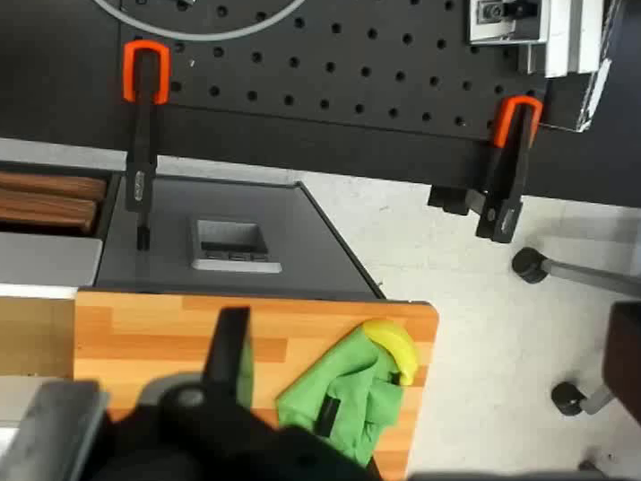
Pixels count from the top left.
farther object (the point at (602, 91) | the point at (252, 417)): point at (602, 91)
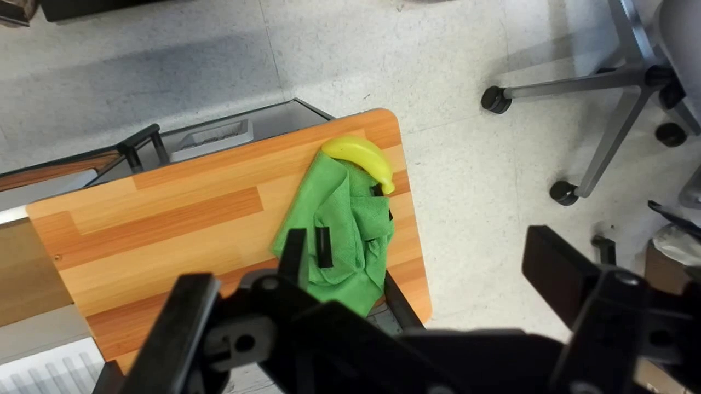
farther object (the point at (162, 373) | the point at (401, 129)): point at (401, 129)
